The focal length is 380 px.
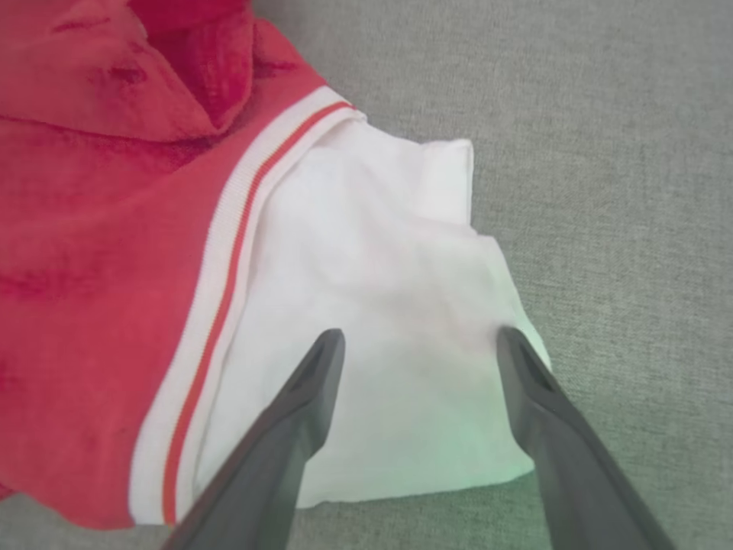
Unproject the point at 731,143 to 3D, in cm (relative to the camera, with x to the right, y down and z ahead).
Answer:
(14.3, -5.2, 12.8)

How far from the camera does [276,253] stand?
0.125m

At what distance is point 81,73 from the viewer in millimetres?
131

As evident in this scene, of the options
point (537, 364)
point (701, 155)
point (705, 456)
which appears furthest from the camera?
point (701, 155)

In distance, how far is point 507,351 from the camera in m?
0.090

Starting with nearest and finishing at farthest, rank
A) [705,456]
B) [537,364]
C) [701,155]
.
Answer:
[537,364] < [705,456] < [701,155]

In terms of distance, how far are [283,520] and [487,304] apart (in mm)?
71

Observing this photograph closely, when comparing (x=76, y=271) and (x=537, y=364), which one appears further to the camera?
(x=76, y=271)

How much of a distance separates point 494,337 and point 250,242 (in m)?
0.080

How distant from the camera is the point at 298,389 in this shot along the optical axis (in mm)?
85

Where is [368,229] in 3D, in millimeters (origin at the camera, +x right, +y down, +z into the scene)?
(1, -14, 117)

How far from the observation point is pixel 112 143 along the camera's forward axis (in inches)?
5.75

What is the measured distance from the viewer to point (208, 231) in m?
0.124

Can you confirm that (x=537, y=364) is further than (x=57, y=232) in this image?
No

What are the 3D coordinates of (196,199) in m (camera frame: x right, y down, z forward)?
(-0.053, -0.024, 0.126)

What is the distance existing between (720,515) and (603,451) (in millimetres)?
88

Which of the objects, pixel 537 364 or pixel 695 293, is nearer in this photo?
pixel 537 364

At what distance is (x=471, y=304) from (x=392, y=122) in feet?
0.274

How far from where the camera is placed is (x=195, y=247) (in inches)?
4.89

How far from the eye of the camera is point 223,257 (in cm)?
12.2

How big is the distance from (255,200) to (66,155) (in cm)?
7.9

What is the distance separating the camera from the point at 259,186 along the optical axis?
12.3 centimetres

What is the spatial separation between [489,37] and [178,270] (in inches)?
6.11
